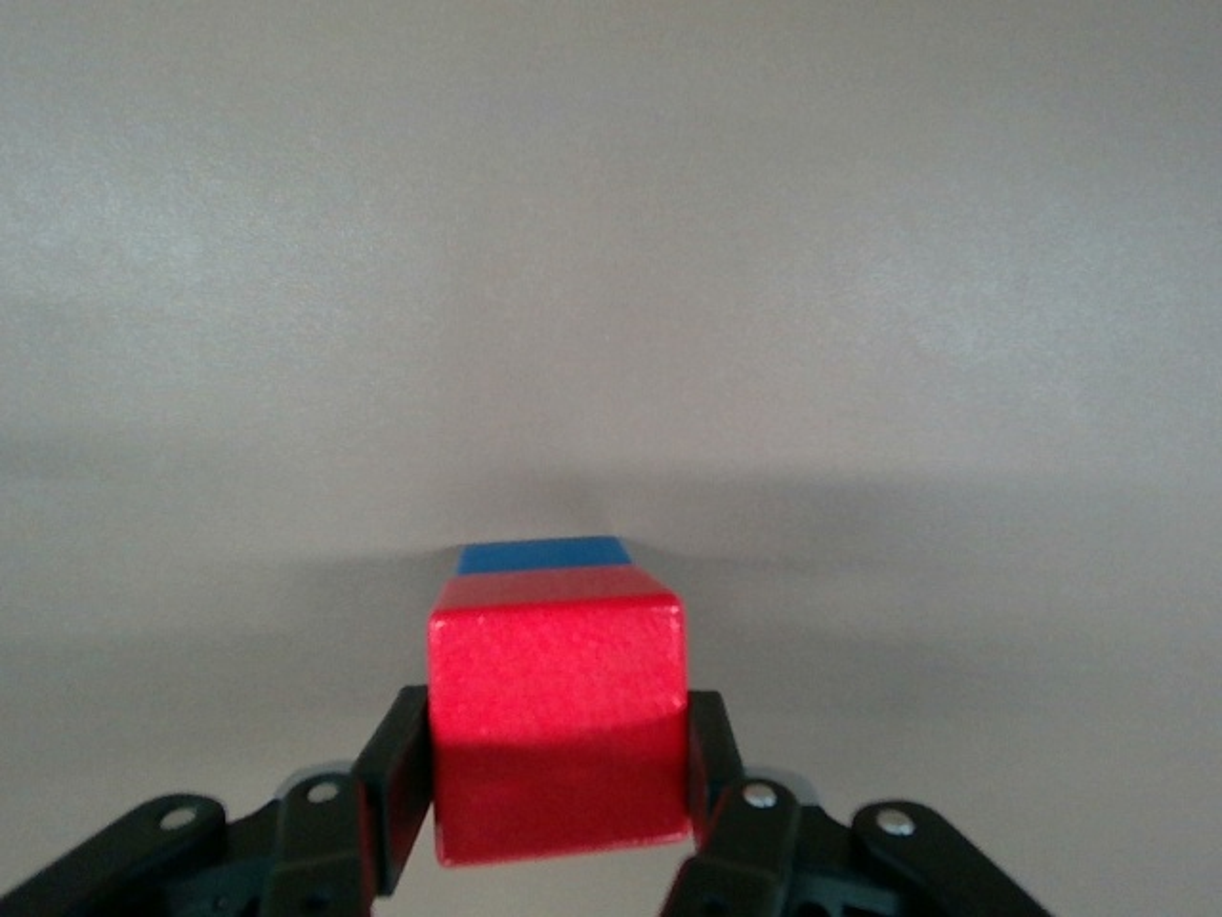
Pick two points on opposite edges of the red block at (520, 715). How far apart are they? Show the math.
Physical span ≈ 4.9 cm
Edge pixels: (430, 721), (683, 706)
Span in the image = √((683 - 430)² + (721 - 706)²) = 253 px
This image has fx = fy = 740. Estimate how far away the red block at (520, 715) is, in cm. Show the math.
Distance = focal length · physical span / span in the image = 740 · 4.9 / 253 = 14.3 cm
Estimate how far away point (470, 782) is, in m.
0.14
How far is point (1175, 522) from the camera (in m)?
0.26
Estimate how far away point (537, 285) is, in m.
0.23
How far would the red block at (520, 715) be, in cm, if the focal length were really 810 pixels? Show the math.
Distance = focal length · physical span / span in the image = 810 · 4.9 / 253 = 15.7 cm
